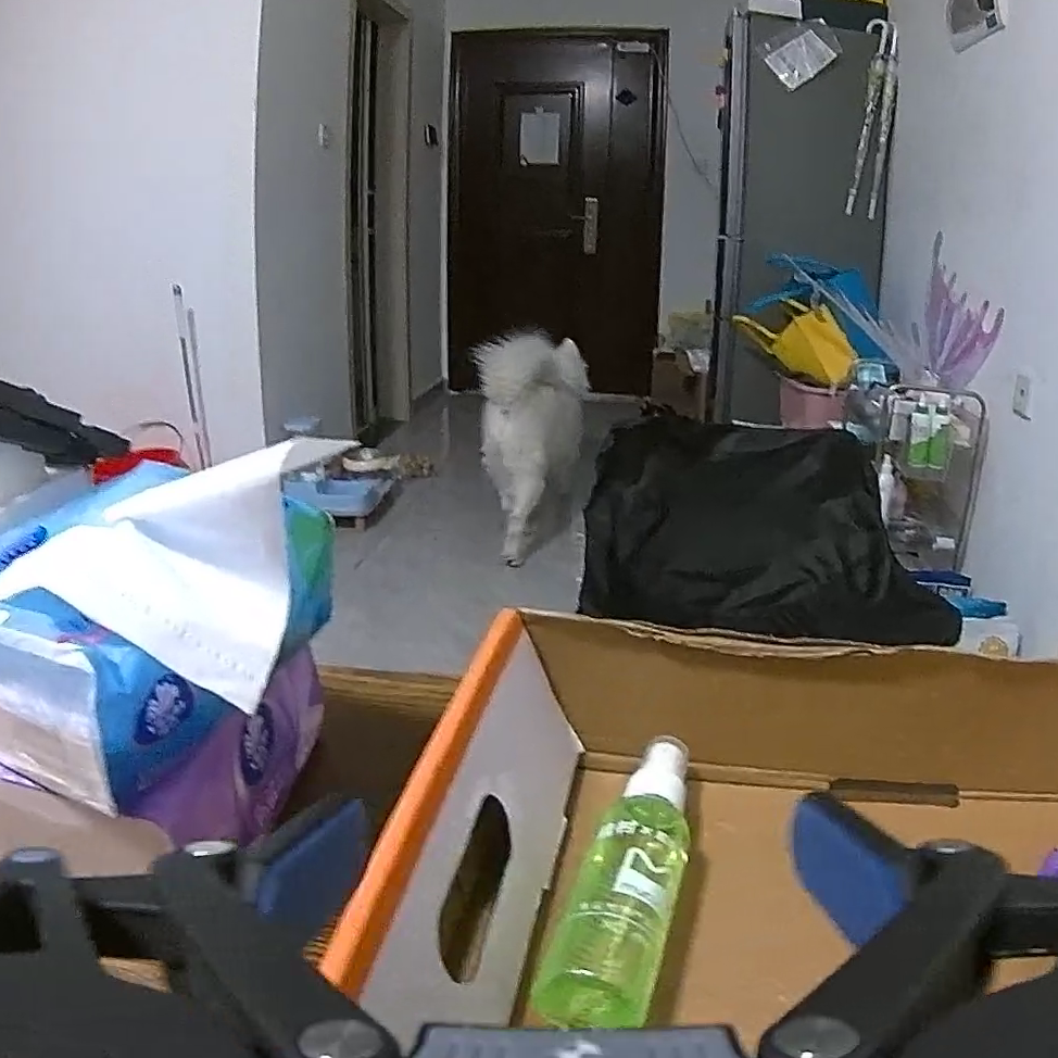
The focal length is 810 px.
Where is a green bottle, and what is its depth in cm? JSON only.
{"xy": [600, 966], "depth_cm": 21.0}
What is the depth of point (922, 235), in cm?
204.8
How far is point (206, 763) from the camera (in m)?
0.236
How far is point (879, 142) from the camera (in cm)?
228.2
